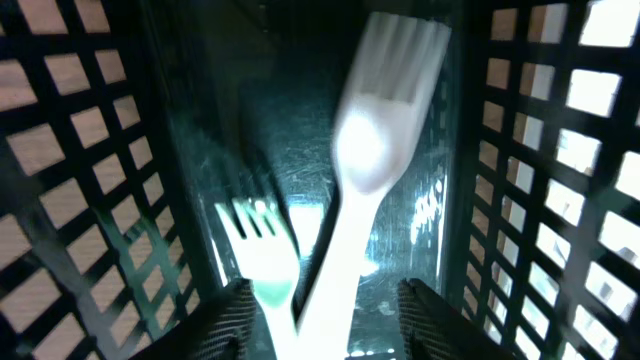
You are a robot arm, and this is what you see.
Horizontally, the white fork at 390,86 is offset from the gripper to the right.
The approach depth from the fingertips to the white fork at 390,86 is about 35 millimeters.
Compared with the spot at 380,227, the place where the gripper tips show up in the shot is lower.
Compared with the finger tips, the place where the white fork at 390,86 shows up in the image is higher.
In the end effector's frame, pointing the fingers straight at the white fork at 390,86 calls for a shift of 22 millimeters right and 54 millimeters up.
